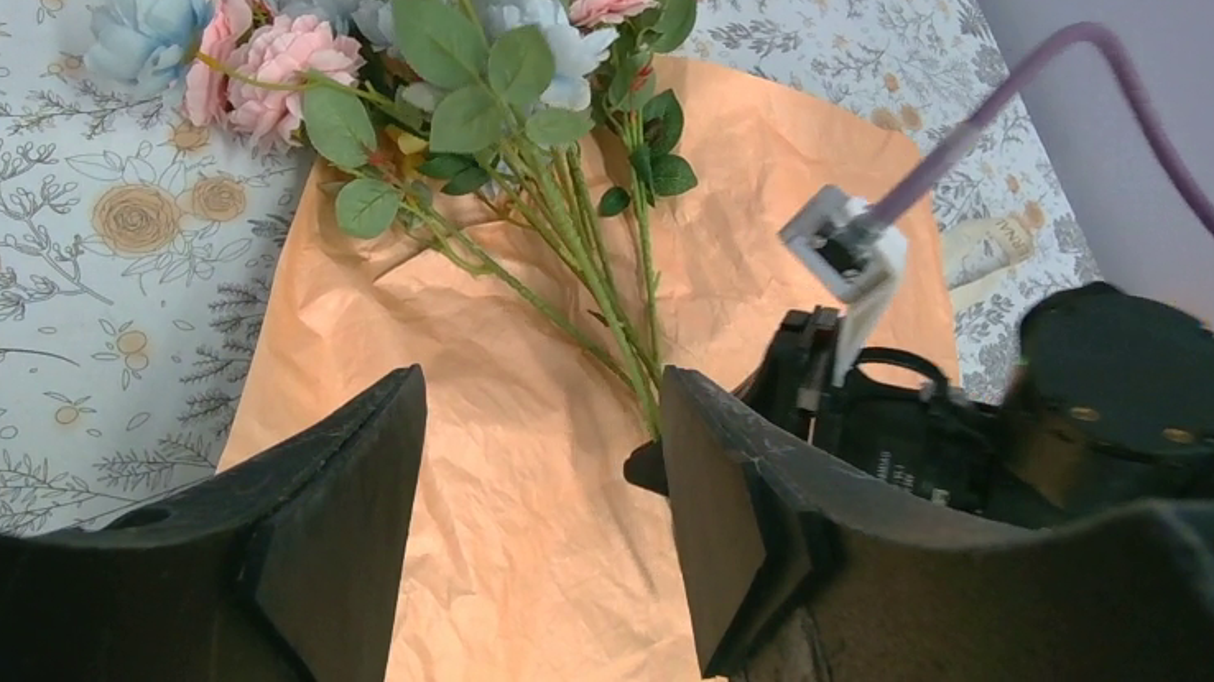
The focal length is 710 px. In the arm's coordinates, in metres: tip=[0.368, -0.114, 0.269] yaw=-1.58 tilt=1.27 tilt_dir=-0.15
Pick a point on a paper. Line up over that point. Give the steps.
Paper: at (543, 599)
Where the gripper would land: (347, 491)
Error right in the image ≈ 0.109 m
Error up in the image ≈ -0.053 m
Image right, in the arm's axes = (cos(yaw), sin(yaw)) = (cos(-1.58), sin(-1.58)) = (-0.009, -1.000)
Image up, in the arm's axes = (-sin(yaw), cos(yaw)) = (1.000, -0.009)
Move = error right × image right + error up × image up = 0.109 × (-0.009, -1.000) + (-0.053) × (1.000, -0.009) = (-0.054, -0.109) m
New position = tip + move = (0.368, -0.114) + (-0.054, -0.109) = (0.314, -0.223) m
Distance to move = √((-0.054)² + (-0.109)²) = 0.122 m
Lined up before moving (within 0.02 m)? 0.122 ≥ 0.02, so no
